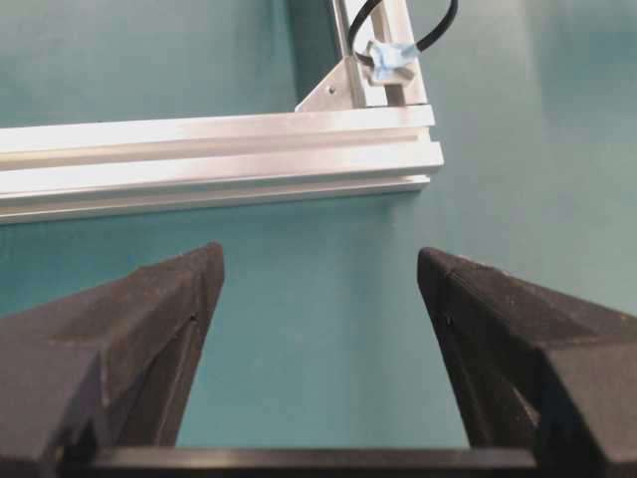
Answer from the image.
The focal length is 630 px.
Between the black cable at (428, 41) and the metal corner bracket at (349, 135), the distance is 2.1 in.
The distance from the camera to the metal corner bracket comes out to 10.8 in.
